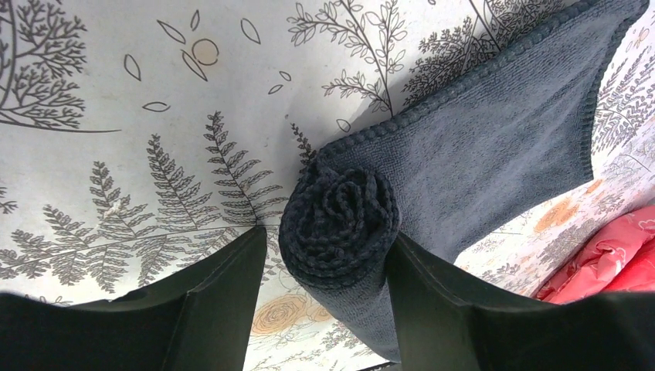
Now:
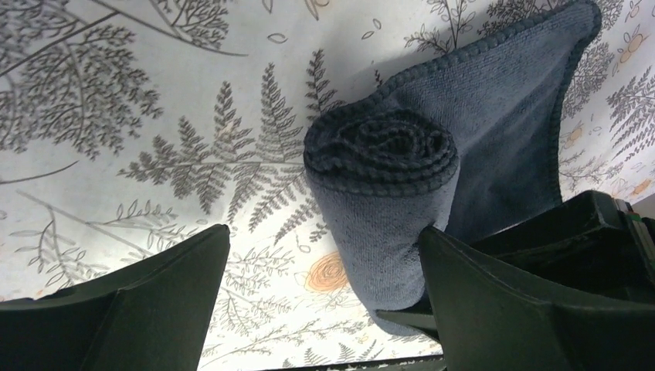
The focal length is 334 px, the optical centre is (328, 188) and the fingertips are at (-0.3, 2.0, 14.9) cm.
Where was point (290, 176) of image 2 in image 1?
[208, 241]
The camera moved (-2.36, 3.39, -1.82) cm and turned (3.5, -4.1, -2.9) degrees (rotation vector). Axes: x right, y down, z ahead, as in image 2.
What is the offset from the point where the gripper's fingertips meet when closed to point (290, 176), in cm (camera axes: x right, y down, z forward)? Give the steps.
Match in image 1: (208, 241)
Lens distortion: small
Corrected for the turn = (208, 241) rotated by (-3.5, 4.1, 2.9) degrees = (230, 255)
Shift in y = 255 − 176 = 79 px
Pixels from centre = 255 − 188 = 67 px
Depth = (focal length × move down − pixels from centre × move ahead) / shift = (334 × 3.39 − 67 × (-1.82)) / 79 = (1132.26 − (-121.94)) / 79 = 1254.2 / 79 = 15.9 cm
Right of the camera = (x − centre x) × depth / focal length = (290 − 328) × 15.9 / 334 = -1.8 cm
Down from the camera = (y − centre y) × depth / focal length = (176 − 188) × 15.9 / 334 = -0.6 cm
Offset = (right, down, depth) − fingertips = (-1.8, -0.6, 15.9) − (-0.3, 2.0, 14.9) = (-1.5, -2.6, 1.0) cm
Between the fingers? no
